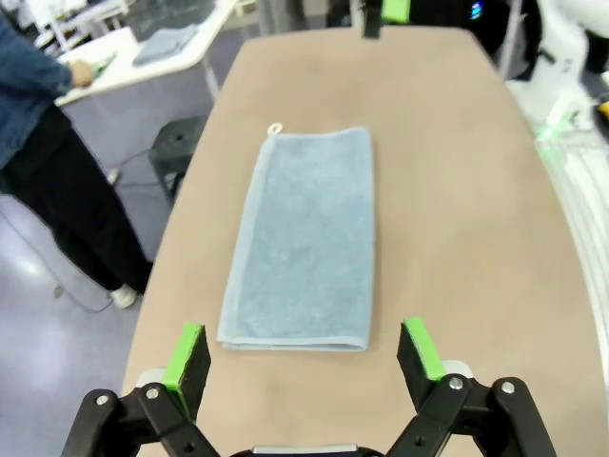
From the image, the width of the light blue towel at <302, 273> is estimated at 18.0 cm.
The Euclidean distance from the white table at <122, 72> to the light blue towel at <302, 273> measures 92.3 cm.
